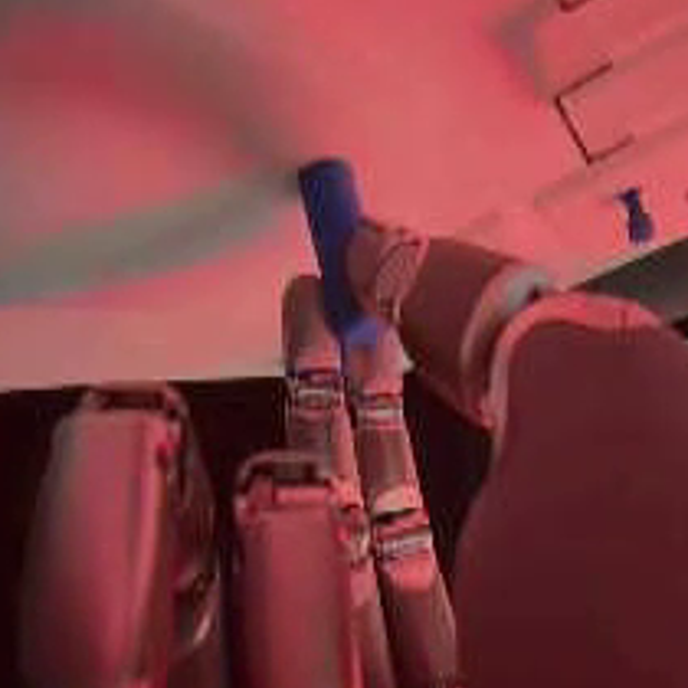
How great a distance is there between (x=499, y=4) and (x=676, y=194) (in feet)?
0.528

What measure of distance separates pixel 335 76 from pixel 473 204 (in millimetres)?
94

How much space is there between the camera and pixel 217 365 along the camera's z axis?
0.290m

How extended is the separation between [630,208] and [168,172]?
192 mm

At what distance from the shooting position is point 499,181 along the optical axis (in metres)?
0.172

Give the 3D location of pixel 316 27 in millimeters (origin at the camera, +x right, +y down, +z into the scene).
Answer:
(-10, -60, 99)

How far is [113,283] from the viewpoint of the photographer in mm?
172

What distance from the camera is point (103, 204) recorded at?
0.127 m

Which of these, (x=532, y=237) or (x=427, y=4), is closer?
(x=427, y=4)

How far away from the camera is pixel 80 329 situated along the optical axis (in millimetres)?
197

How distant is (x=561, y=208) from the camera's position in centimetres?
19.3

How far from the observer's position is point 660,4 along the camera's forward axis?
8.2 cm

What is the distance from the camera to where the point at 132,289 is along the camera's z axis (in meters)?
0.182

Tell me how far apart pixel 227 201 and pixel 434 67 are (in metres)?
0.072

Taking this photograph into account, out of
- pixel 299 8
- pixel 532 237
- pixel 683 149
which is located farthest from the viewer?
pixel 532 237

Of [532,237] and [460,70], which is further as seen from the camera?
[532,237]

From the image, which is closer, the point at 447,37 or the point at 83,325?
the point at 447,37

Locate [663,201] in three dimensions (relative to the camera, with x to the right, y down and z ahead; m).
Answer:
(0.164, -0.069, 0.191)

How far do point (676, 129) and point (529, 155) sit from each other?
6.5 cm

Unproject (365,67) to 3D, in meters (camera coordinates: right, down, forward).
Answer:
(0.003, -0.059, 0.112)

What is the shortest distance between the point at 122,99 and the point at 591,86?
0.384 feet

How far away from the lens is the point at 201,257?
0.173 metres

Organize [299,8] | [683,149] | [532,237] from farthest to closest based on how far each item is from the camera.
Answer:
[532,237], [683,149], [299,8]
